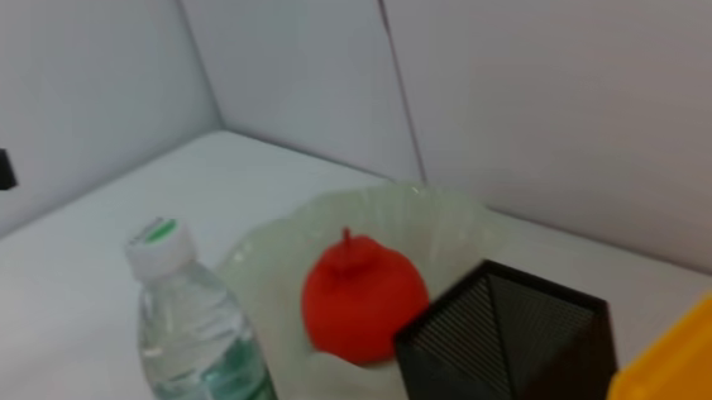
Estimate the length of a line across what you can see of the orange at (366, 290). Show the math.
Physical size ≈ 8.1 cm
Edges: (325, 352), (394, 250)
Size in pixels = √((394 − 325)² + (352 − 250)²) = 123 px
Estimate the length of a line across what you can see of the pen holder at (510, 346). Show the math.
Physical size ≈ 9.6 cm
Edges: (396, 341), (612, 341)
Size in pixels = 612 − 396 = 216 px
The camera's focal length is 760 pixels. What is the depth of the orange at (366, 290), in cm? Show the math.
Distance from the camera = focal length × physical size / size in pixels = 760 × 8.1 / 123 = 50.0 cm
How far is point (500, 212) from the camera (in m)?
0.639
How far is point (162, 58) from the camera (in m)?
0.959
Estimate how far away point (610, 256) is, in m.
0.546
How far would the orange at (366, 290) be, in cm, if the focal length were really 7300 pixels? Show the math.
Distance from the camera = focal length × physical size / size in pixels = 7300 × 8.1 / 123 = 480.7 cm
